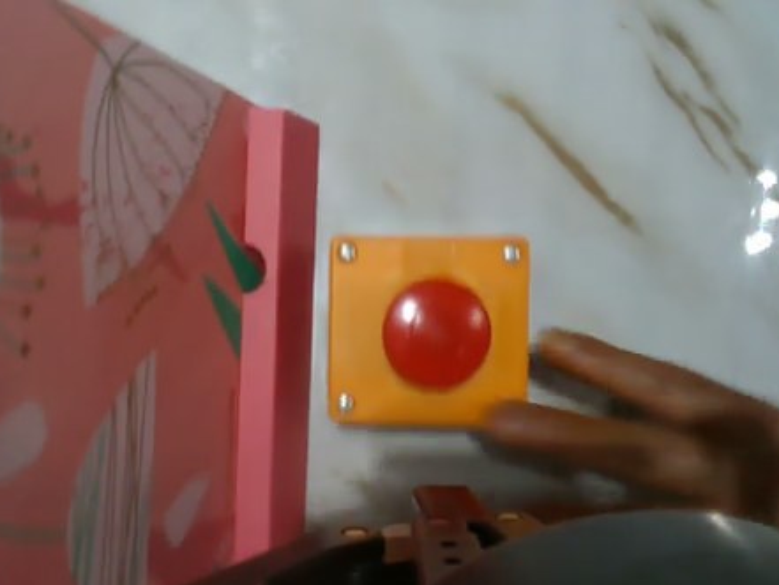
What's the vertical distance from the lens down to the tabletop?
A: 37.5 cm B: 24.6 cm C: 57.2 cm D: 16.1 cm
A
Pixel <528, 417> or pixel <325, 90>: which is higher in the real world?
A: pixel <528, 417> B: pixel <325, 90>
A
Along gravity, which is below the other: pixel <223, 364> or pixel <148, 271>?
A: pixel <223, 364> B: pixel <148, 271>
A
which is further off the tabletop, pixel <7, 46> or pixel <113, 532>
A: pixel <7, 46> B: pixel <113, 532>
A
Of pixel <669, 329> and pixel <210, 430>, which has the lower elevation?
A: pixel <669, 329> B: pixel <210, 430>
A
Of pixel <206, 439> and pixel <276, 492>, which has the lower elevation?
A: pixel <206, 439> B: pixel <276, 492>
B
